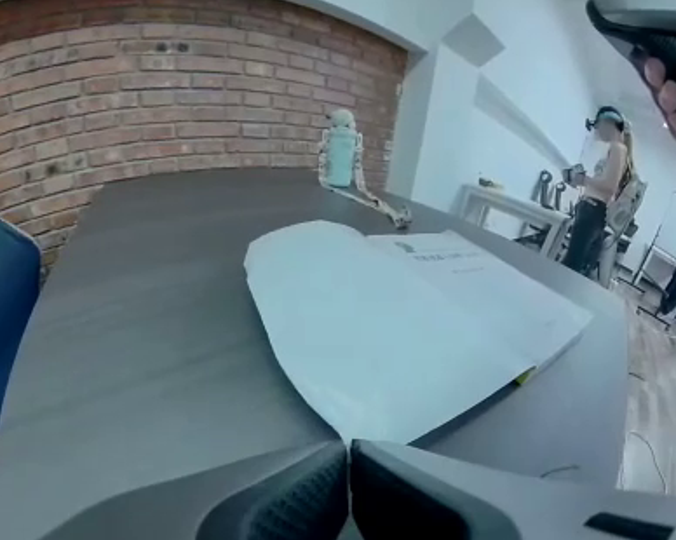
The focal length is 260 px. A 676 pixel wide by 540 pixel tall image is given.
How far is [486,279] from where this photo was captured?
0.33 m

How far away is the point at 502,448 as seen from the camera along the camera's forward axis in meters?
0.13

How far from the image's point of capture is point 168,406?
0.457ft

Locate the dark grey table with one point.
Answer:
(141, 340)

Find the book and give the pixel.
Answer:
(401, 326)

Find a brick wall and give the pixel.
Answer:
[53,100]

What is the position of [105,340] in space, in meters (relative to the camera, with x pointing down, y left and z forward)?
(0.053, 0.202, 0.182)

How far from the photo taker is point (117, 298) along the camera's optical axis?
0.24 meters

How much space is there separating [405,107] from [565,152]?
3929 millimetres

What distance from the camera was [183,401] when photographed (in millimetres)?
145

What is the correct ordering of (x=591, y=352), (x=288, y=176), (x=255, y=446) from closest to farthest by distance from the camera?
(x=255, y=446), (x=591, y=352), (x=288, y=176)

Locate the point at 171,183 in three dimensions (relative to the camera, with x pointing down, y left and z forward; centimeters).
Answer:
(-29.1, 53.1, 77.9)

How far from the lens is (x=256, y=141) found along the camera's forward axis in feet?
3.75

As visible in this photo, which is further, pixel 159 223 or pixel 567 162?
pixel 567 162

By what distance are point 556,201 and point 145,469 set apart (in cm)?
590.2

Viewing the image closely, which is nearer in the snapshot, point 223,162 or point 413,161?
point 223,162

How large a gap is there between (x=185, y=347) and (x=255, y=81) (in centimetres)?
122.1

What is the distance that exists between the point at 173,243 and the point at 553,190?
569.7cm

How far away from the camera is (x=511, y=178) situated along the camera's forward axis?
2.87 m

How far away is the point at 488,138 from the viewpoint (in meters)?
2.24
